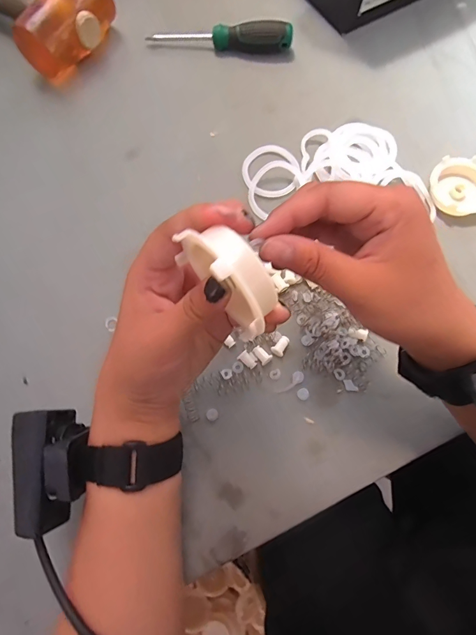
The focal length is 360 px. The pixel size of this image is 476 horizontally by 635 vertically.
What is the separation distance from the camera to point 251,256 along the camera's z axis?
0.498 ft

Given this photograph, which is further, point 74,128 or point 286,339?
point 74,128

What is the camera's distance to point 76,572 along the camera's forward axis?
216mm

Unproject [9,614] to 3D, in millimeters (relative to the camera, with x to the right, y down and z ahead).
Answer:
(-163, 212, 259)

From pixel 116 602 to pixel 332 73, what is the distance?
511 millimetres

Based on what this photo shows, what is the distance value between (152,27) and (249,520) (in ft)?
1.72

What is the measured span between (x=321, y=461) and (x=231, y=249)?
20.5 cm

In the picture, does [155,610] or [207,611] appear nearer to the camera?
[155,610]

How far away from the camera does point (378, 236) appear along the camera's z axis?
0.18m

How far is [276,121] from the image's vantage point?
387mm

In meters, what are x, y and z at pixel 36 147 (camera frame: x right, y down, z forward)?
(-0.200, -0.168, 0.362)

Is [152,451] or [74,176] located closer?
[152,451]

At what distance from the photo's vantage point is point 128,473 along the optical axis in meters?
0.22

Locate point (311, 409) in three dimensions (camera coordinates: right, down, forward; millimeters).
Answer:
(60, 75, 295)

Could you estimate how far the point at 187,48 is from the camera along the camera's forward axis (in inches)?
16.08

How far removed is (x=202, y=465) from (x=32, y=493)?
117mm

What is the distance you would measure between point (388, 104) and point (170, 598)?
1.559 ft

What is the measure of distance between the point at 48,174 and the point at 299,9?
34.6 centimetres

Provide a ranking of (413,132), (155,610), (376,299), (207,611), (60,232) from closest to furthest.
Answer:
(376,299), (155,610), (60,232), (413,132), (207,611)

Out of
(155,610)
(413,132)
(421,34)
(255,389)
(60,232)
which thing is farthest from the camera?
(421,34)

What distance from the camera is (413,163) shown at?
354 mm

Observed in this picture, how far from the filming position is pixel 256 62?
0.41 m

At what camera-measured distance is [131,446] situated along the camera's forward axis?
220 mm
